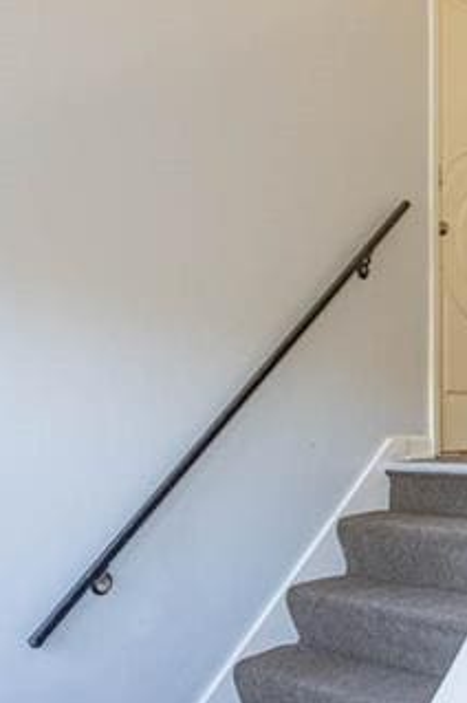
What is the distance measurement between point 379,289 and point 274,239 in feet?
1.77

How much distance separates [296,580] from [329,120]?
1489 mm

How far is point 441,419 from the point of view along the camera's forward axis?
123 inches

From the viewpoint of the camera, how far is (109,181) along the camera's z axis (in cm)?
209

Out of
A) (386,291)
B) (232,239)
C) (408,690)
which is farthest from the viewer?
(386,291)

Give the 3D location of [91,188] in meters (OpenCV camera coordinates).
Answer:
(-0.33, -0.38, 2.05)

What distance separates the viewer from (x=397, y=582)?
2.35 m

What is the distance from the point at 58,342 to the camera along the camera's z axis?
1.95 metres

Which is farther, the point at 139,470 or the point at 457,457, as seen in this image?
the point at 457,457

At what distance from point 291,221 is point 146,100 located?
587mm

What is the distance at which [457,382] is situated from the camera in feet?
10.6

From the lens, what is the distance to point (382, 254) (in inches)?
112

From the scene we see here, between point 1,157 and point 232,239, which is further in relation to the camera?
point 232,239

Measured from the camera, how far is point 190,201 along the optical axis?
227 cm

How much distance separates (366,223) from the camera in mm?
2790

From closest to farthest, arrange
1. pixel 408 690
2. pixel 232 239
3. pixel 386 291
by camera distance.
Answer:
pixel 408 690 < pixel 232 239 < pixel 386 291

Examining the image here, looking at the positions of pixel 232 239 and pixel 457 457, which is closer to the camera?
pixel 232 239

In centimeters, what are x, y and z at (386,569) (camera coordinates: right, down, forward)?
(48, 68, 239)

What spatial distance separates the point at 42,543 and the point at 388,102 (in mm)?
1958

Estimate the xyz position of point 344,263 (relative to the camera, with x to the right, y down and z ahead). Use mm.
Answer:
(380, -286, 2702)

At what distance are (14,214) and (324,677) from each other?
1.37 m

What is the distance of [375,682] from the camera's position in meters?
1.97

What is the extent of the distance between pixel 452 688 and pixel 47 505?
112cm
